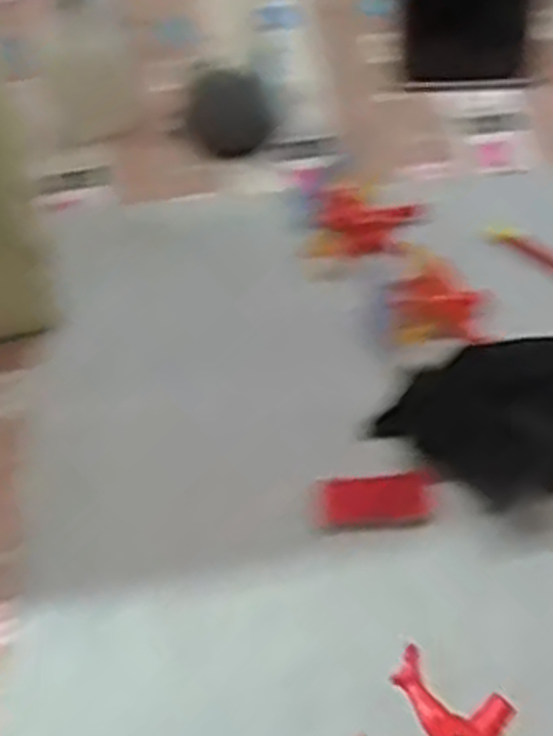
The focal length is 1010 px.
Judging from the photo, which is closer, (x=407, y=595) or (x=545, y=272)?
(x=407, y=595)

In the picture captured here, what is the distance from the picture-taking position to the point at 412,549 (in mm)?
388

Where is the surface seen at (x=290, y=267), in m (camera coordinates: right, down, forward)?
(0.006, -0.047, 0.463)

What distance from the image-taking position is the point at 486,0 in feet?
1.613

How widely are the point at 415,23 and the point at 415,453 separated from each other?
237 mm

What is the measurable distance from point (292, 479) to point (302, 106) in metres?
0.211

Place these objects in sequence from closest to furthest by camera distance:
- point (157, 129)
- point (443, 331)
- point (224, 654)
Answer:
point (224, 654) < point (443, 331) < point (157, 129)

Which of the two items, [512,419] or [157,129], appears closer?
[512,419]

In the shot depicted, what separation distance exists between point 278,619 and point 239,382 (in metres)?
0.103

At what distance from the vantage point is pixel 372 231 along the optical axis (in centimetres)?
47.0

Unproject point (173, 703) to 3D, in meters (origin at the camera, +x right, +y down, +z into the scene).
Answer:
(-0.035, 0.114, 0.363)

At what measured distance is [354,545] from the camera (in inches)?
15.36

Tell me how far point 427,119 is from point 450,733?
0.337m

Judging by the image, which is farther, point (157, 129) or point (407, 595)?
point (157, 129)

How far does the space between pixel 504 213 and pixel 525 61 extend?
0.107m

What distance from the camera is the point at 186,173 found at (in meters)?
0.504

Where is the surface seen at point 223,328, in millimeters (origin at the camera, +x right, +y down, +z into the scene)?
(-24, -18, 448)

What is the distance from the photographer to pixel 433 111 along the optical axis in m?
0.513

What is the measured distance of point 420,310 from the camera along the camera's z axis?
1.421 feet

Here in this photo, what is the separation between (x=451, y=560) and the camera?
0.386 meters

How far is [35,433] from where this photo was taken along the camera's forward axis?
42.0 centimetres

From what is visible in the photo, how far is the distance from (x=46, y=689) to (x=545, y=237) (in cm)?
28.1

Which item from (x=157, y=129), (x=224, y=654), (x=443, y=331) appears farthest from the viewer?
(x=157, y=129)
